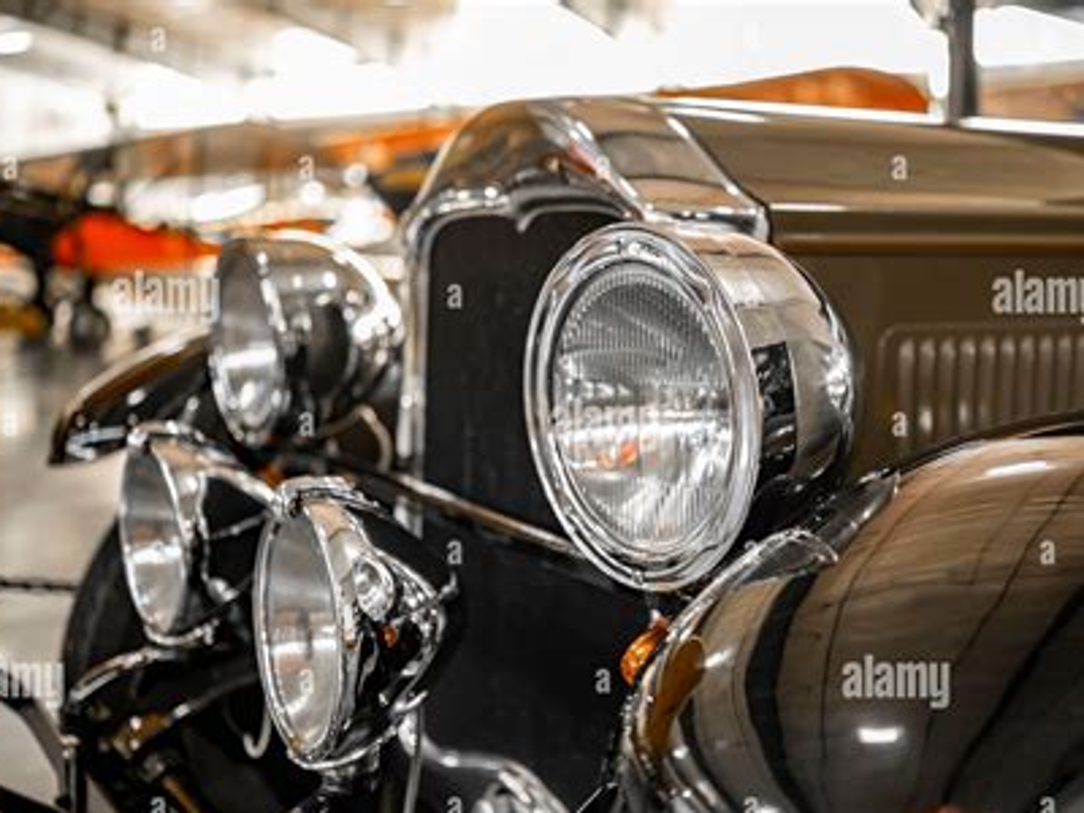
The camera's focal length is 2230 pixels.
Q1. The spot at (499,486) farther than the headlight chrome rim located at (741,407) by?
(A) 0.30 m (B) 0.62 m
A1. (B) 0.62 m

Q2. please estimate depth for the spot at (1058,369)
(A) 1.10 m (B) 0.54 m (C) 2.25 m
A2. (C) 2.25 m

Q3. Camera distance of the spot at (180,508)?
(A) 2.23 m (B) 1.16 m (C) 0.61 m
A3. (A) 2.23 m

Q4. Tell me the distance between the spot at (990,676) and the headlight chrome rim located at (741,407).
(A) 0.07 m (B) 0.03 m (C) 0.29 m (D) 0.14 m
A4. (C) 0.29 m

Q5. What is the true 3D distance from the spot at (499,486) to the spot at (1058,369)?
(A) 0.58 m (B) 0.87 m
A5. (A) 0.58 m

Q6. Estimate how far from the lens the spot at (990,676) is.
(A) 2.46 m (B) 4.01 m (C) 1.51 m (D) 0.93 m
A6. (C) 1.51 m

